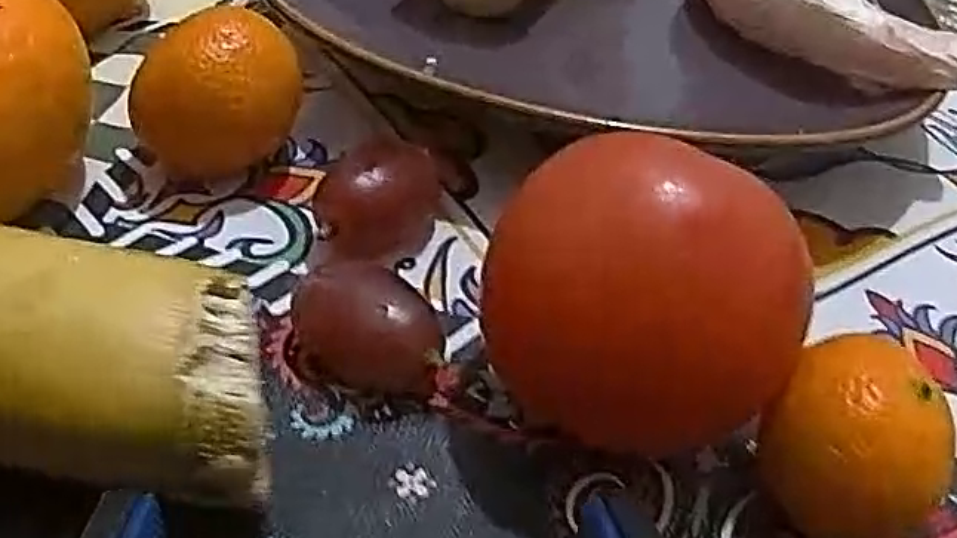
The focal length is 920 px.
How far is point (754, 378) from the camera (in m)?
0.117
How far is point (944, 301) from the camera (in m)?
0.173
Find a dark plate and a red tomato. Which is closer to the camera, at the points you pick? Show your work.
Dark plate: at (617, 43), depth ~ 22.7 cm
Red tomato: at (642, 277), depth ~ 11.5 cm
Depths: 11.5 < 22.7
Closer: red tomato
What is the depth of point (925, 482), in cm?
11.3
